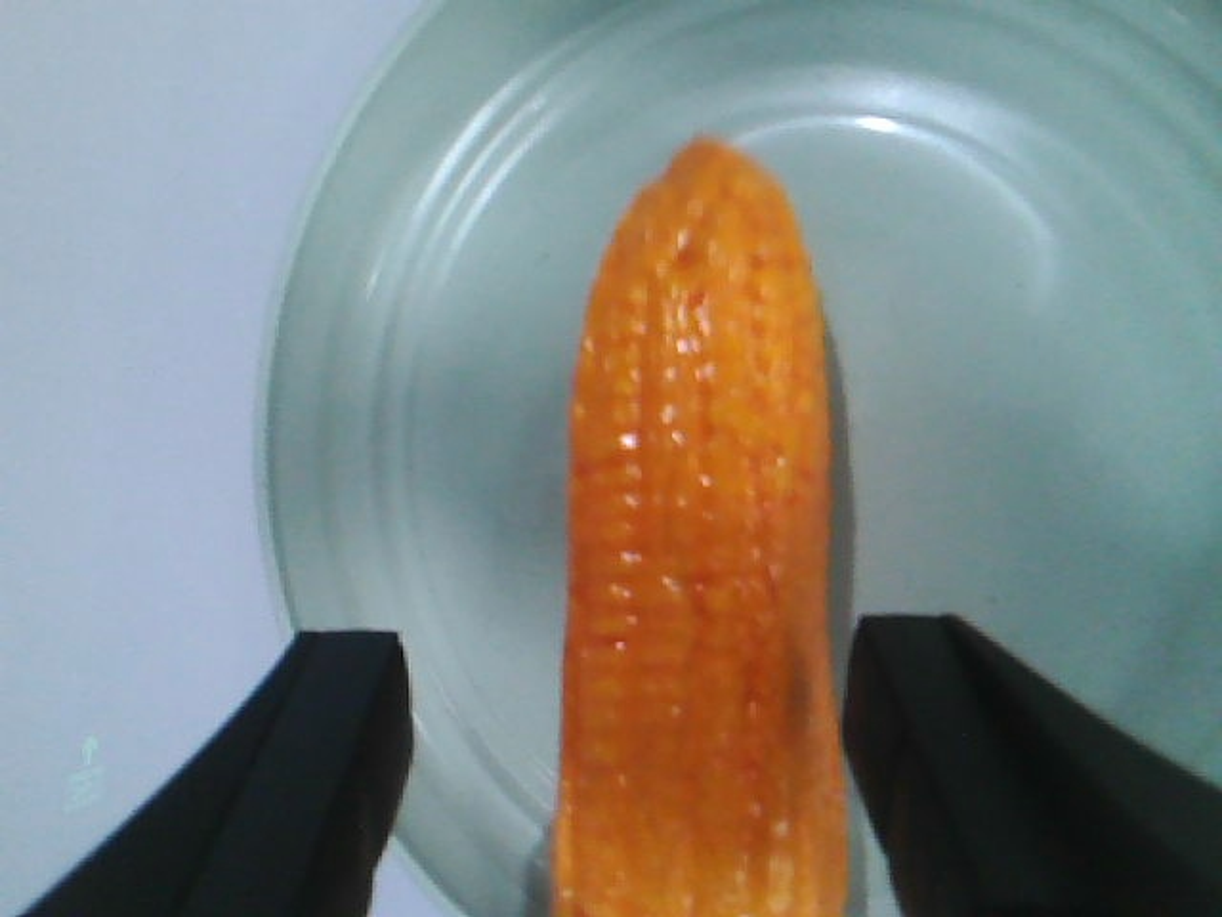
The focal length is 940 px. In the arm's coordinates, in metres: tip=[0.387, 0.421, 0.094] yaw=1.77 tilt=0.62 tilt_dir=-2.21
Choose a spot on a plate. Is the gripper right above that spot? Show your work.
Plate: at (999, 170)
Spot straight below the gripper: (689, 669)
Error right in the picture ≈ 0.042 m
Error up in the picture ≈ 0.077 m
Picture right, in the arm's axes = (cos(yaw), sin(yaw)) = (cos(1.77), sin(1.77)) = (-0.198, 0.980)
Picture up, in the arm's axes = (-sin(yaw), cos(yaw)) = (-0.980, -0.198)
Move = error right · picture right + error up · picture up = 0.042 · (-0.198, 0.980) + 0.077 · (-0.980, -0.198) = (-0.084, 0.026) m
Target = tip + move = (0.387, 0.421) + (-0.084, 0.026) = (0.303, 0.447) m
Distance to move = √((-0.084)² + 0.026²) = 0.088 m
Lined up (within 0.02 m)? 0.088 ≥ 0.02, so no
